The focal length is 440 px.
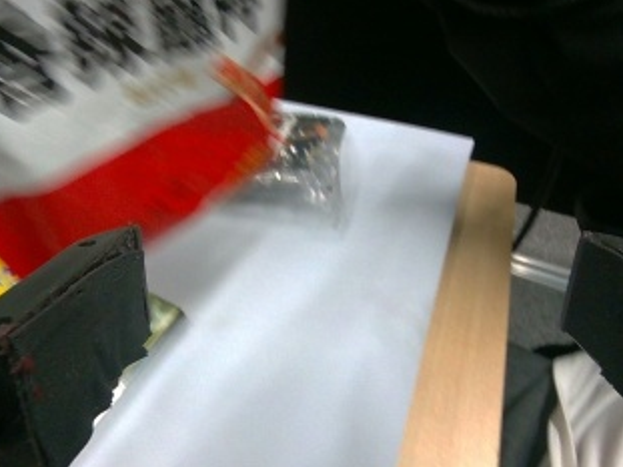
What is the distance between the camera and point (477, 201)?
0.44 m

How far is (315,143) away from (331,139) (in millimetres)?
20

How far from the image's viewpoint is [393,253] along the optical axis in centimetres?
33.8

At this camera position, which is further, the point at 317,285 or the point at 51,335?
the point at 317,285

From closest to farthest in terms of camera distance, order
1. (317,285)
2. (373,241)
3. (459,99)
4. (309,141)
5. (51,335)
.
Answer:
(51,335)
(317,285)
(373,241)
(309,141)
(459,99)

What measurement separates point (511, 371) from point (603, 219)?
0.15 metres

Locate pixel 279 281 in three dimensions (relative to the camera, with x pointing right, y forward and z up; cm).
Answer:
(-2.2, 30.6, -3.4)

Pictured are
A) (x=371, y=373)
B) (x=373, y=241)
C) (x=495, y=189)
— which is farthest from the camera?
(x=495, y=189)

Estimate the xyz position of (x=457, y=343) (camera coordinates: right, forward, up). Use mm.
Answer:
(101, 300, -76)

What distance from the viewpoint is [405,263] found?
1.080 feet

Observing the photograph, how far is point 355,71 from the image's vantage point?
0.87 meters

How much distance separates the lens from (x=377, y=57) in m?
0.85

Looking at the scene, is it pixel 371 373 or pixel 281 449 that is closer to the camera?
pixel 281 449

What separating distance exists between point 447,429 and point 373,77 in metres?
0.76

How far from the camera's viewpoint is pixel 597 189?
366mm

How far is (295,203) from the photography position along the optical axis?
1.252ft

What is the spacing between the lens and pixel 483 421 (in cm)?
25.7

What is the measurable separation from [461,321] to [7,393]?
0.30 metres

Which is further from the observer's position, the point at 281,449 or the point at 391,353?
the point at 391,353

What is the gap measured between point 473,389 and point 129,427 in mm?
202

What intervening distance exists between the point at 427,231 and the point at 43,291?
0.33 m

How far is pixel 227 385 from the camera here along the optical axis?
9.51 inches

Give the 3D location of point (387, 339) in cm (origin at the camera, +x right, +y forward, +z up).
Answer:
(4.8, 27.3, -6.7)
